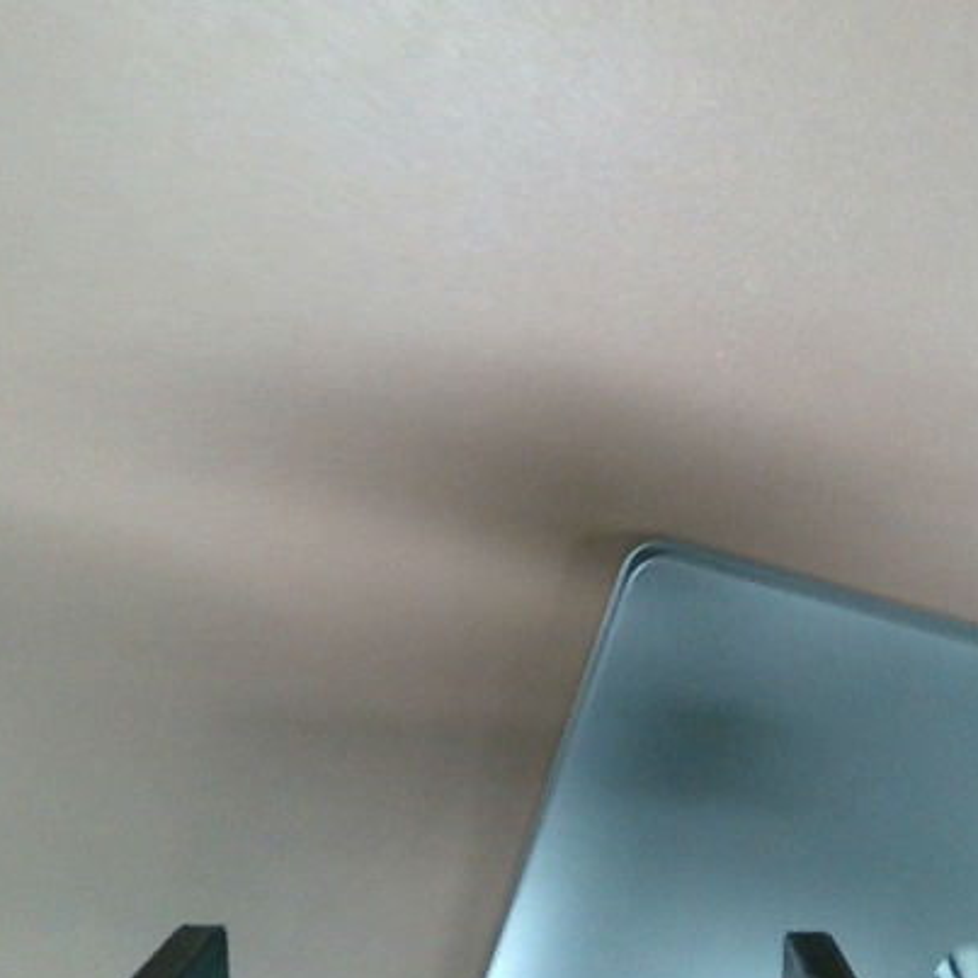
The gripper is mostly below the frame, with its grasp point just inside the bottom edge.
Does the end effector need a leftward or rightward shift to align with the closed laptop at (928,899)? right
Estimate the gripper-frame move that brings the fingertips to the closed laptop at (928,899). 12.5 centimetres to the right, 4.7 centimetres down and 13.1 centimetres forward
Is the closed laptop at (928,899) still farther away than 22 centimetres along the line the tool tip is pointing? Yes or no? no
